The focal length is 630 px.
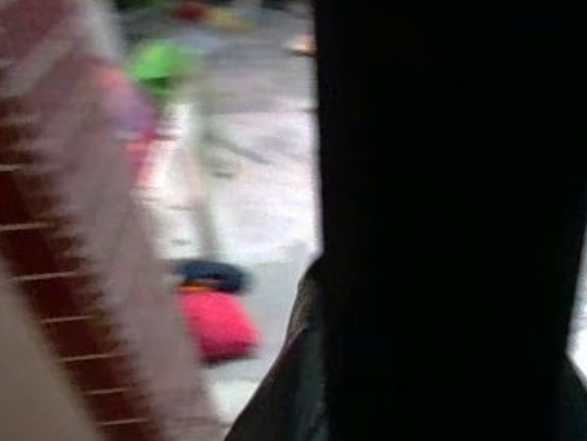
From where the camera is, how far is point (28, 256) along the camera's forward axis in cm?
53.3

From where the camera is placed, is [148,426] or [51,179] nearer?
[51,179]

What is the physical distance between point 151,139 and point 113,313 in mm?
410

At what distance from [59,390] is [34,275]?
6.20 inches

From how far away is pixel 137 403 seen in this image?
64.1cm

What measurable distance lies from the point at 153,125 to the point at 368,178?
36.93 inches

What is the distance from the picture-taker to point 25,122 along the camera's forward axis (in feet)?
1.55

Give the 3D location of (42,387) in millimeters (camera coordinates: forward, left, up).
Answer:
(641, 245, -166)

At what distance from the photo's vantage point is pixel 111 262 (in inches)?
23.03

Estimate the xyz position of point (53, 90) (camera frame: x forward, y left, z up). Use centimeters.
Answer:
(52.1, 18.3, 9.9)

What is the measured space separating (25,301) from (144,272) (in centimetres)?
13.2

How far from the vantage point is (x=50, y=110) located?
51.3 centimetres

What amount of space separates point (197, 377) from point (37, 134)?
426mm

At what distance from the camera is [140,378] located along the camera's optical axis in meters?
0.63

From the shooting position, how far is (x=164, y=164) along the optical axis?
94.7cm

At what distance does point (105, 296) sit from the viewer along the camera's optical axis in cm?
56.8

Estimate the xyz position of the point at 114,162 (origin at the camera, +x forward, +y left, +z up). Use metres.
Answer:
(0.635, 0.169, 0.054)

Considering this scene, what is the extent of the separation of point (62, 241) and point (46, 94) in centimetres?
11.2

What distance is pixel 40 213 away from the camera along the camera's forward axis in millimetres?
506
